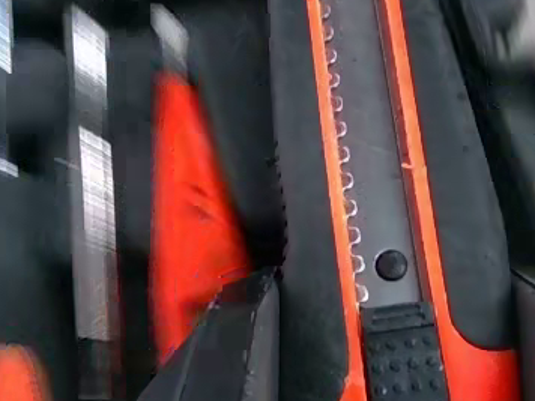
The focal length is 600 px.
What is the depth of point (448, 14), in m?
0.114
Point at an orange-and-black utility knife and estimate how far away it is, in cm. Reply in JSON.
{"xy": [400, 388], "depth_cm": 8.8}
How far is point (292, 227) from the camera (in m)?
0.103
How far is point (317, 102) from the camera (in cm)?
11.1
